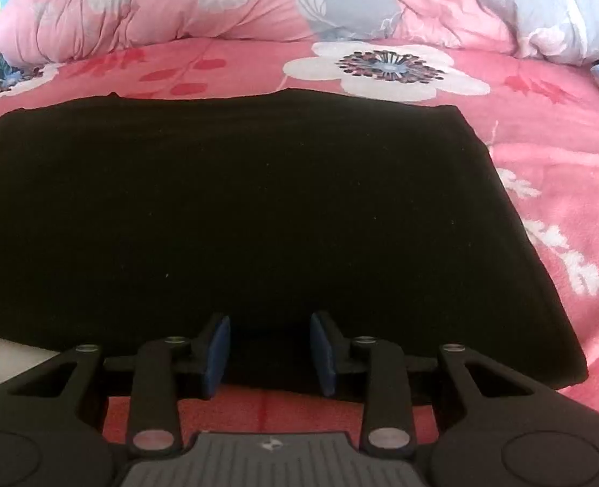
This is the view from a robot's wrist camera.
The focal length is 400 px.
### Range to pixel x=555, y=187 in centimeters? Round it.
24 cm

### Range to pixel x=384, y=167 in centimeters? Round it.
24 cm

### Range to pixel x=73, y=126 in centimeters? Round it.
31 cm

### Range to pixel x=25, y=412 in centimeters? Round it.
6 cm

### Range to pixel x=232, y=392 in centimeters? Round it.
14 cm

